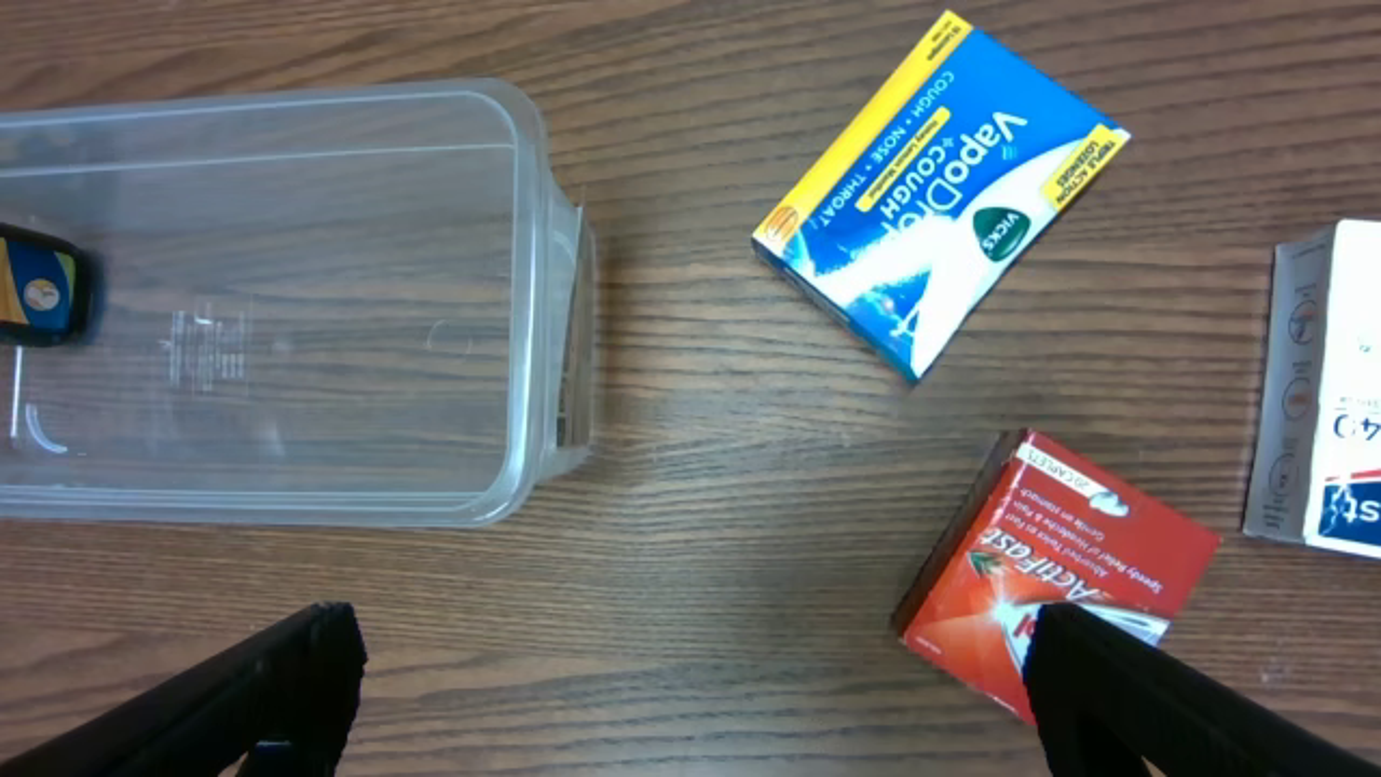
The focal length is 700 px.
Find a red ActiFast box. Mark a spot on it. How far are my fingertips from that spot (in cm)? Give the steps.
Where the fingertips would meet: at (682, 642), depth ≈ 9.5 cm
Red ActiFast box: at (1058, 536), depth ≈ 23.1 cm
Forward = object depth − fingertip depth = 23.1 − 9.5 = 13.6 cm
Right of the fingertips ≈ 12.5 cm
Down from the fingertips ≈ 1.5 cm
Total distance = √(forward² + right² + down²) = √(13.6² + 12.5² + 1.5²) = 18.5 cm
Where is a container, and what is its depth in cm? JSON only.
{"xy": [324, 374], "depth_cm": 31.8}
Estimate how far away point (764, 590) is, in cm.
28.0
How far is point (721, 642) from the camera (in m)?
0.281
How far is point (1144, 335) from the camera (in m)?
0.263
